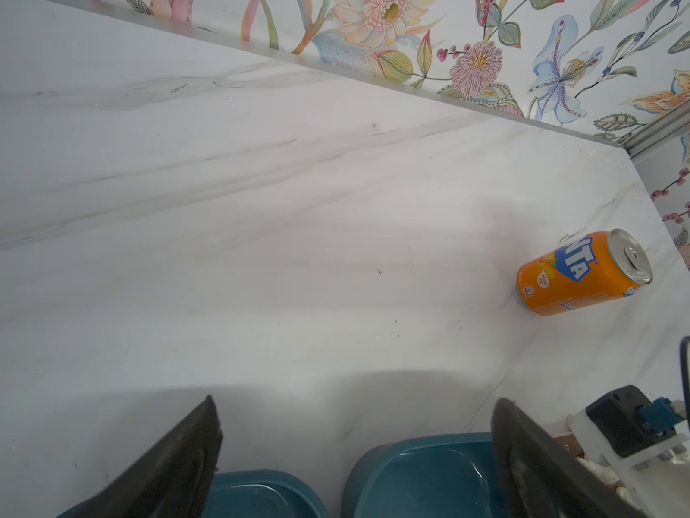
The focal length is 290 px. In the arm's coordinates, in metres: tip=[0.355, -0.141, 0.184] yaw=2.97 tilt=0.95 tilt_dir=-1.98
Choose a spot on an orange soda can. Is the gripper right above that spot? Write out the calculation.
Orange soda can: pixel (583, 271)
Spot straight below the gripper: (288, 408)
Offset right in the image ≈ 0.272 m
Offset up in the image ≈ 0.113 m
Image right, in the arm's axes = (cos(yaw), sin(yaw)) = (cos(2.97), sin(2.97)) = (-0.985, 0.171)
Image up, in the arm's axes = (-sin(yaw), cos(yaw)) = (-0.171, -0.985)
Move = offset right * image right + offset up * image up = 0.272 * (-0.985, 0.171) + 0.113 * (-0.171, -0.985) = (-0.287, -0.065) m
Target = tip + move = (0.355, -0.141) + (-0.287, -0.065) = (0.068, -0.206) m
Length of the move = sqrt((-0.287)^2 + (-0.065)^2) = 0.294 m
Lined up (within 0.02 m)? 0.294 >= 0.02, so no
